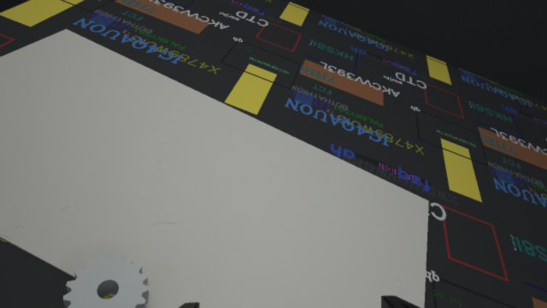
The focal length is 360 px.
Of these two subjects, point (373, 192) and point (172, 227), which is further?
point (373, 192)

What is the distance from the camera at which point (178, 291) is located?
293mm

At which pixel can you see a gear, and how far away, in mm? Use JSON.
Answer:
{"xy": [108, 283], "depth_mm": 265}

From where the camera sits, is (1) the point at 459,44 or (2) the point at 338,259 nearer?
(2) the point at 338,259

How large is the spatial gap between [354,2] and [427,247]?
1.856 feet

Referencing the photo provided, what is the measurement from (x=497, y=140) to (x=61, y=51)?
2.251 feet

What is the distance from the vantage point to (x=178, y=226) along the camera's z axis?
1.097 ft

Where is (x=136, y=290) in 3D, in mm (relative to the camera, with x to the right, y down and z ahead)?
(-99, 99, 262)

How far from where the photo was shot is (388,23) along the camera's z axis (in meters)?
0.78

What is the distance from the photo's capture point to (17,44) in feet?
1.49

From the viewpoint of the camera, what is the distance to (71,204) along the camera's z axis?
32.1 centimetres

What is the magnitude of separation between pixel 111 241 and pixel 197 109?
8.05 inches

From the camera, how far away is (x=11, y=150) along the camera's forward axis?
34.2 cm

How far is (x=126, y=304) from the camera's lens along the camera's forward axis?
0.25 metres

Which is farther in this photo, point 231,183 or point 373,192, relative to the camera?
point 373,192

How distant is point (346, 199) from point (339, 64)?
1.064 ft

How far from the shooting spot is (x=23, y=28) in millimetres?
479

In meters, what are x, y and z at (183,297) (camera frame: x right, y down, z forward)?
(-0.073, 0.115, 0.291)
